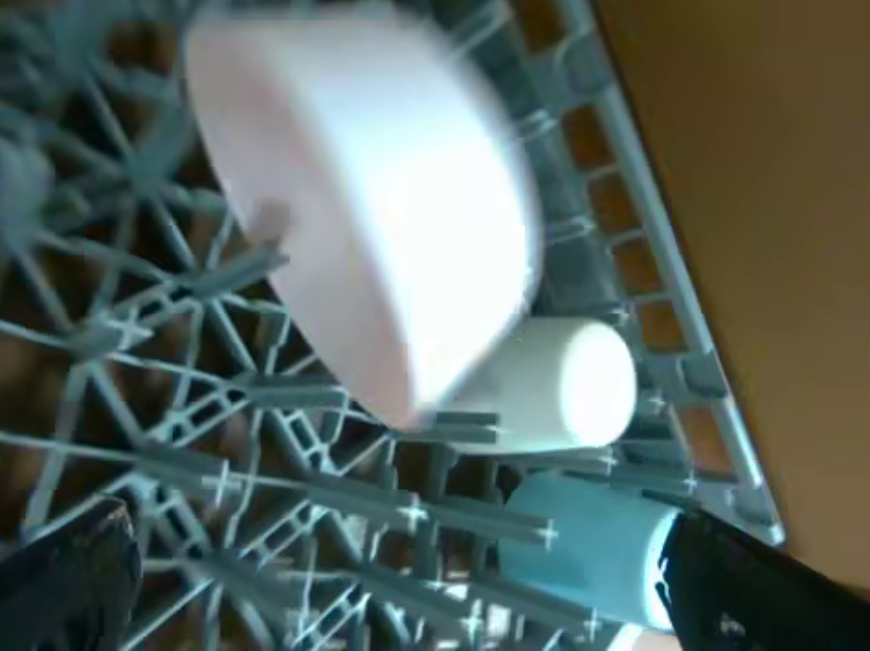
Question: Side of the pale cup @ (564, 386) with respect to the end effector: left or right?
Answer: Easy: right.

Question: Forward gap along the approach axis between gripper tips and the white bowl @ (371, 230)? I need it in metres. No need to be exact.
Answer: 0.06 metres or so.

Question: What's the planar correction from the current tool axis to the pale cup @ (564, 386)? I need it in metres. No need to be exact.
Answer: Shift 0.07 metres to the right and 0.06 metres down.

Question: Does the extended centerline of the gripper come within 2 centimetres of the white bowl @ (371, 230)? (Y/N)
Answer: N.

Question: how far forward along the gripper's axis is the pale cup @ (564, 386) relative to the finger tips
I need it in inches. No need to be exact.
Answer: Looks like 6 inches.

